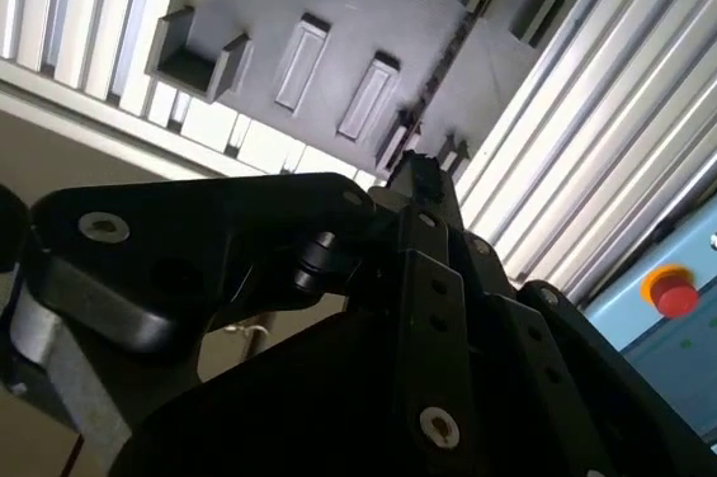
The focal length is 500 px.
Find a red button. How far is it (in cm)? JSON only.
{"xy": [675, 296], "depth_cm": 34.3}
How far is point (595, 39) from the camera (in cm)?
30.7
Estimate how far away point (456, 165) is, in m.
0.319
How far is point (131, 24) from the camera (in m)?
0.298
